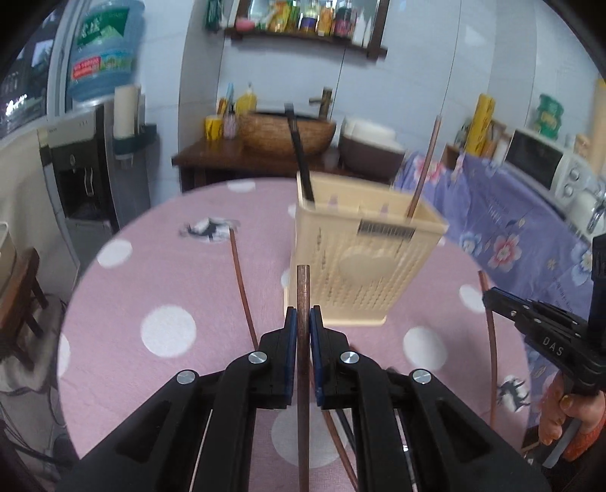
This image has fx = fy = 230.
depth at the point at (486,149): 82.7 cm
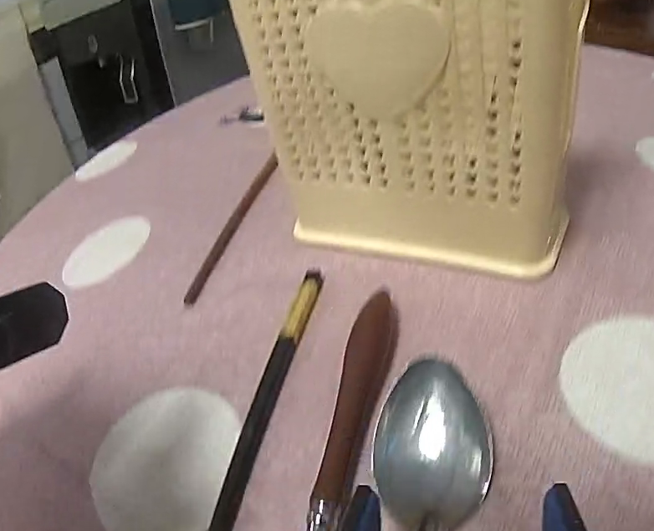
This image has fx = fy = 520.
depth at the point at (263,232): 28.7 cm
